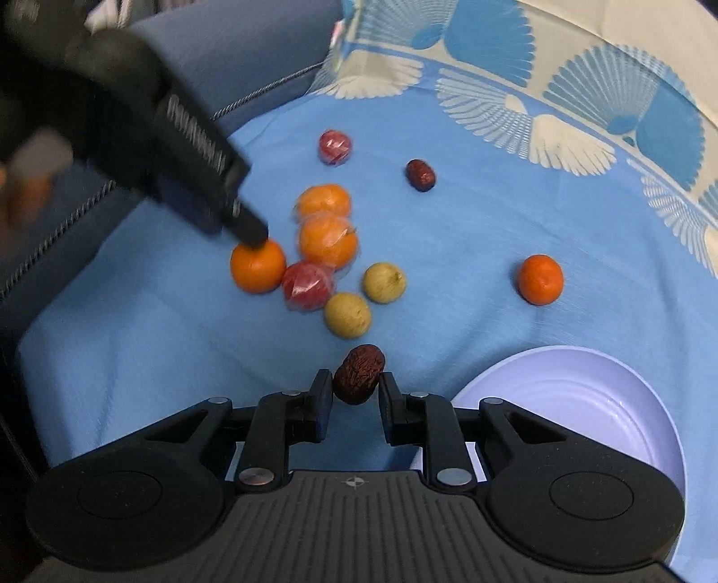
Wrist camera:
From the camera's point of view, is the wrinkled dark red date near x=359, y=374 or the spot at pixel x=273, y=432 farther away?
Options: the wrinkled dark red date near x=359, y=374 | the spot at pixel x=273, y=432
the wrinkled dark red date near x=359, y=374

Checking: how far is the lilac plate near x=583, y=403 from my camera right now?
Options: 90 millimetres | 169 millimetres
169 millimetres

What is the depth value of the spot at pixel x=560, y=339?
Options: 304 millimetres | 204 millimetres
204 millimetres

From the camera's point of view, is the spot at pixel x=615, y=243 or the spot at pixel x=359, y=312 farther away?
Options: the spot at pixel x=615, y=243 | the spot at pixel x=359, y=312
the spot at pixel x=615, y=243

